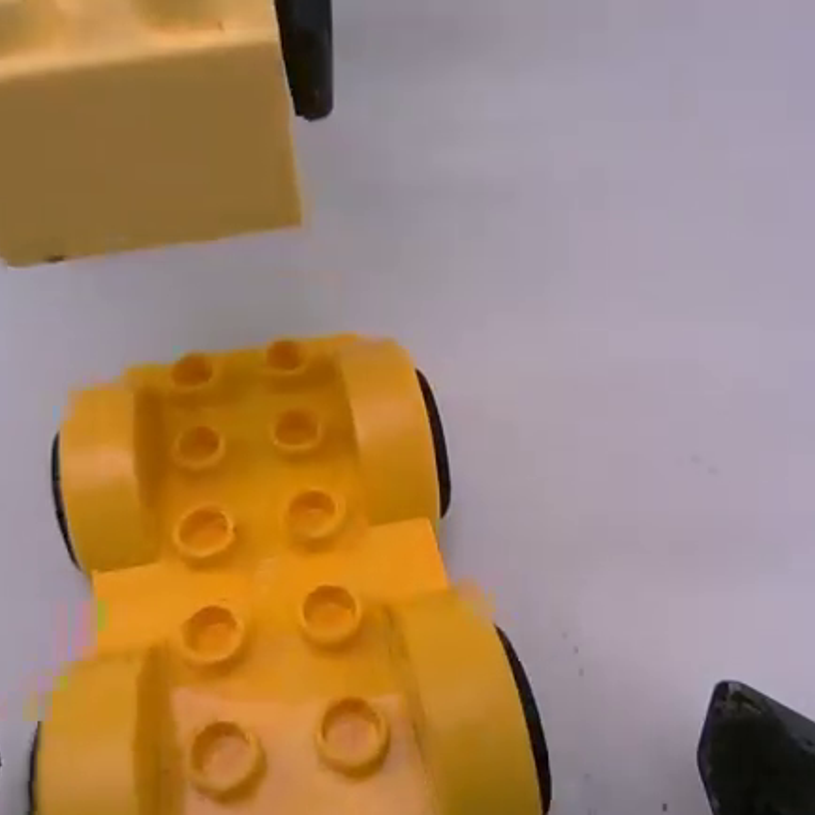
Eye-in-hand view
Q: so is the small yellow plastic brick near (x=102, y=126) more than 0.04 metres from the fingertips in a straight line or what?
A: Yes.
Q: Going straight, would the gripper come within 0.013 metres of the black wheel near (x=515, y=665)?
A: No.
